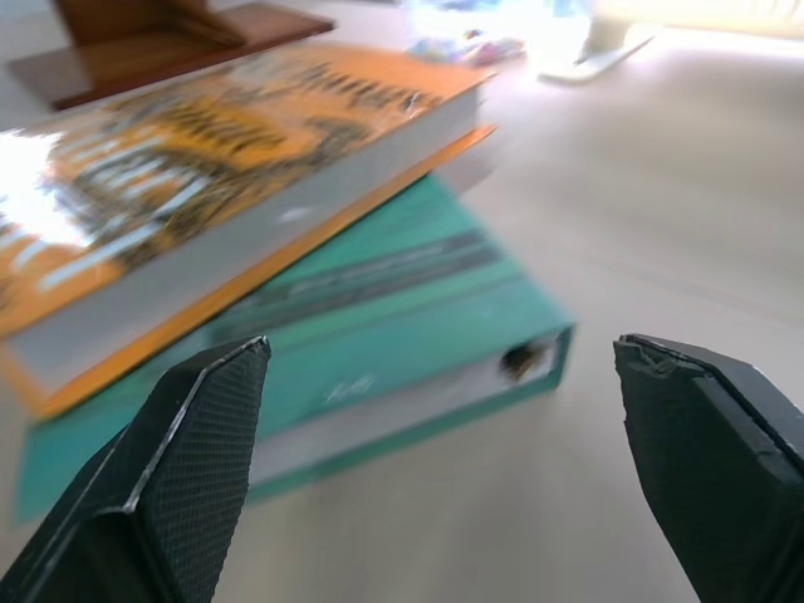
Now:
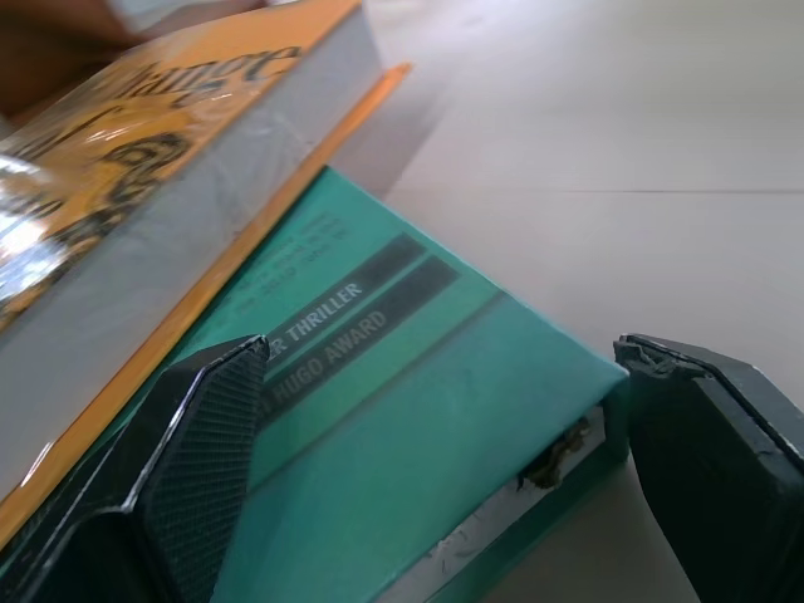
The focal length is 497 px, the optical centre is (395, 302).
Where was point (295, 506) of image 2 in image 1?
[323, 343]
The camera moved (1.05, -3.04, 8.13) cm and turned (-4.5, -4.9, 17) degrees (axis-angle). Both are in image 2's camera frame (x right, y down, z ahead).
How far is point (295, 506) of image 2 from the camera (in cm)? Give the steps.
Same point in image 1: (323, 343)
Lens distortion: small
Without the rotation = (323, 343) rotated by (4.5, 4.9, -17) degrees = (375, 317)
Parallax in y = 317 − 506 = -189 px
Pixels from centre = 317 − 302 = 15 px
Depth = (focal length × move down − pixels from centre × move ahead) ÷ parallax = (497 × (-3.04) − 15 × 8.13) ÷ (-189) = (-1510.88 − 121.95) ÷ (-189) = -1632.83 ÷ (-189) = 8.6 cm
